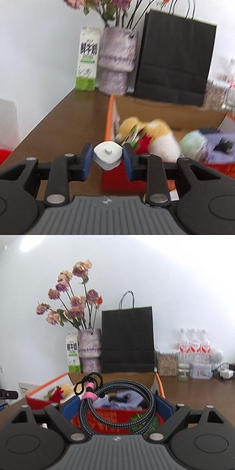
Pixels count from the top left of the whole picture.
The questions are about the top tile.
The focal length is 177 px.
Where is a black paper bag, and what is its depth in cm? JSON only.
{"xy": [174, 59], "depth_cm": 56.5}
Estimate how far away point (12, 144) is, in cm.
93.1
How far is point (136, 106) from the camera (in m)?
0.420
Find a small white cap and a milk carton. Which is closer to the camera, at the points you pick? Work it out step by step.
Small white cap: pixel (108, 155), depth ≈ 13.1 cm
Milk carton: pixel (87, 59), depth ≈ 61.3 cm
Depths: 13.1 < 61.3
Answer: small white cap
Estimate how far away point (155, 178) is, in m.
0.076
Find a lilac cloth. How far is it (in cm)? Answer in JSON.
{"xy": [227, 147], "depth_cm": 26.3}
